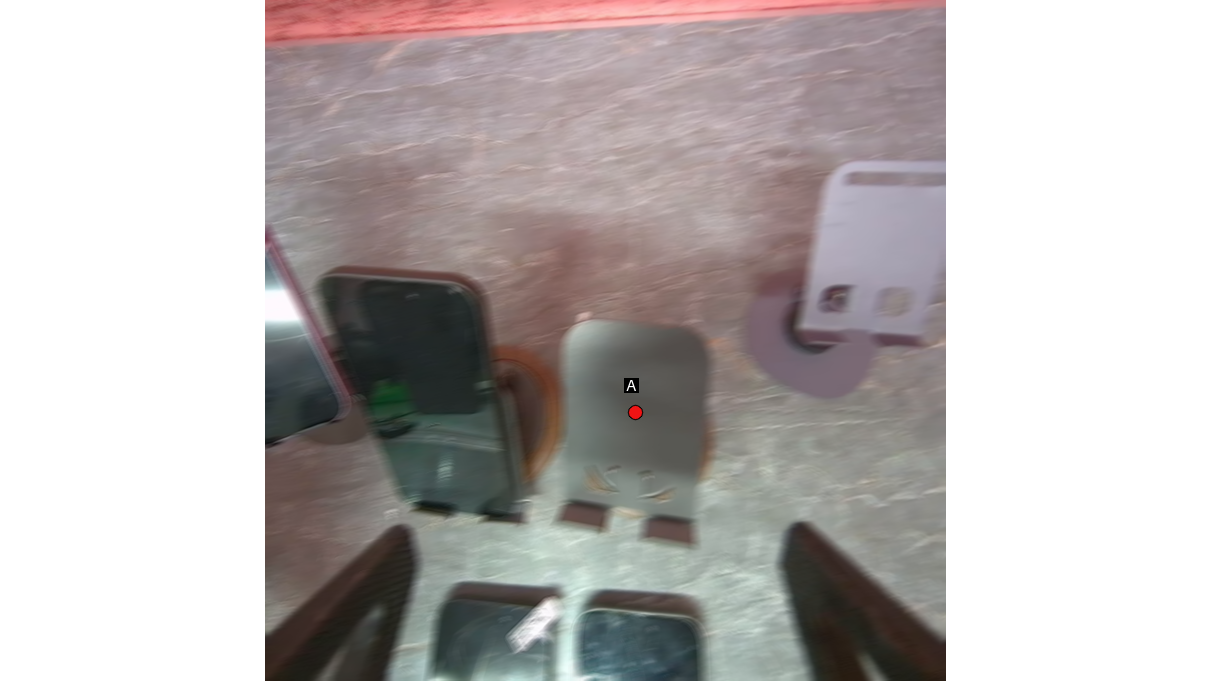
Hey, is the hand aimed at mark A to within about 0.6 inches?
No
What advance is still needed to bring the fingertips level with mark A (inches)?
About 3.3 inches along the axis.
